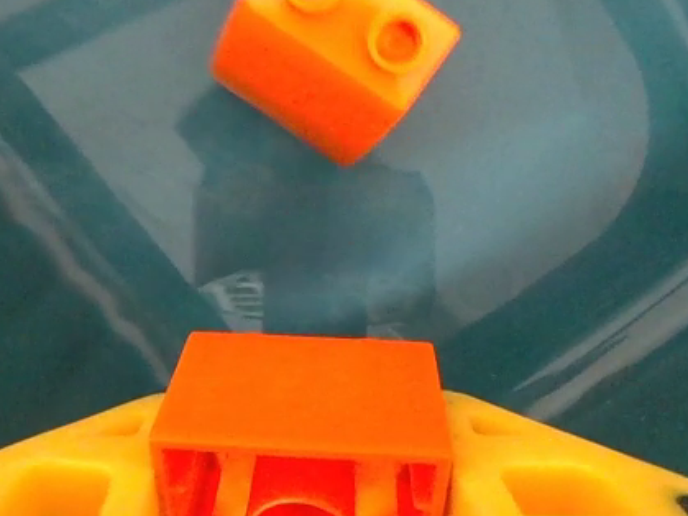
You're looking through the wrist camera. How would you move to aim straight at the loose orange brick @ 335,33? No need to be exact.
4 mm to the right and 50 mm up to line up with the loose orange brick @ 335,33.
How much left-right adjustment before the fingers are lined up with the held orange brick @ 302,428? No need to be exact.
Looks like 1 mm to the left.
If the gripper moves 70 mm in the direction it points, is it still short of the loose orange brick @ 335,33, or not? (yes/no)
No.
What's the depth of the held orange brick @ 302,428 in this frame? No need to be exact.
Close to 70 mm.
